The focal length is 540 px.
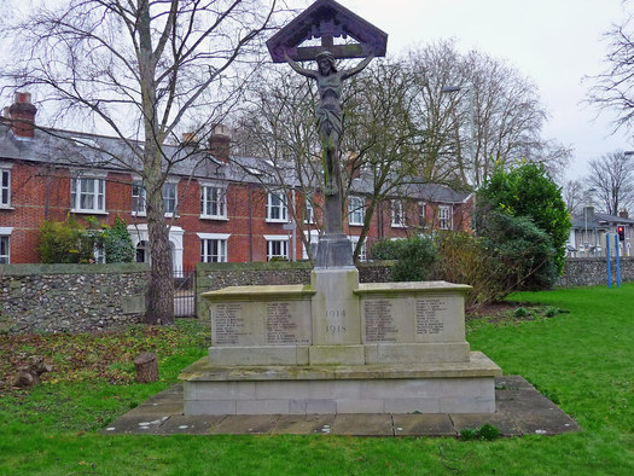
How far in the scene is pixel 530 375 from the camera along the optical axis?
862cm

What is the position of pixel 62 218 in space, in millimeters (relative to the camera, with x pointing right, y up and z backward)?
(-12331, 972, -26065)

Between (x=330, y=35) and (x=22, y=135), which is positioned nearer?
(x=330, y=35)

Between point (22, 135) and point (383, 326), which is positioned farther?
point (22, 135)

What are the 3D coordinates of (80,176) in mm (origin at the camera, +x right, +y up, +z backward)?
(-6853, 1771, -15573)

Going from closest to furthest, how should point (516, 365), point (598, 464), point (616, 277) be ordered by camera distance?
1. point (598, 464)
2. point (516, 365)
3. point (616, 277)

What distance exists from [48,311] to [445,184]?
499 inches

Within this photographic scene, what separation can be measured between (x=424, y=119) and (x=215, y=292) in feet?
51.9

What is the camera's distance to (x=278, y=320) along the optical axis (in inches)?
274

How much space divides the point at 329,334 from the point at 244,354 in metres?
1.12

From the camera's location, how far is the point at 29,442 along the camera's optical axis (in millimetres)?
5806

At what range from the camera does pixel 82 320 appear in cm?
1472

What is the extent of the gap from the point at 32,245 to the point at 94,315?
1258cm

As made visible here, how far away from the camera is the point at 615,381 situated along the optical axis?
796 centimetres

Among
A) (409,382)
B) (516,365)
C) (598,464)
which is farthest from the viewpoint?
(516,365)

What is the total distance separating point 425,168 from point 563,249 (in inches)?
229

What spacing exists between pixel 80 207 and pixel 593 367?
24.4 meters

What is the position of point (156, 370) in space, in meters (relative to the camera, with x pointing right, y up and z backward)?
(-2.71, -2.23, -9.14)

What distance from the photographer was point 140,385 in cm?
867

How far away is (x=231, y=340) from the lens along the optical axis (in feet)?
23.0

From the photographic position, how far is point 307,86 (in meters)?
17.4

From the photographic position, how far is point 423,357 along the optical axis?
6.72 meters

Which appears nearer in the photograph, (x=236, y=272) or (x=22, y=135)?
(x=236, y=272)
